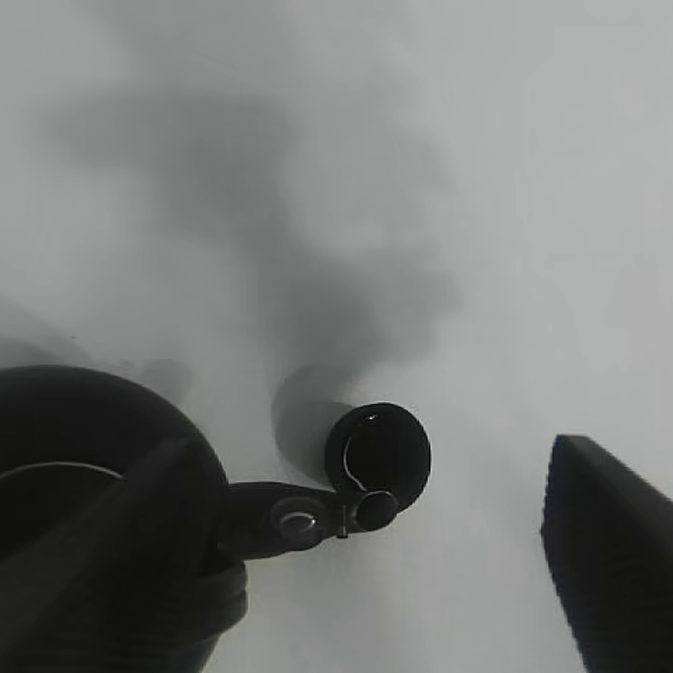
[request] Should the end effector go left or right so it's aligned with the kettle?
[reply] left
[request] Report the depth value at the kettle. Answer in cm. Just the number.
[reply] 8.3
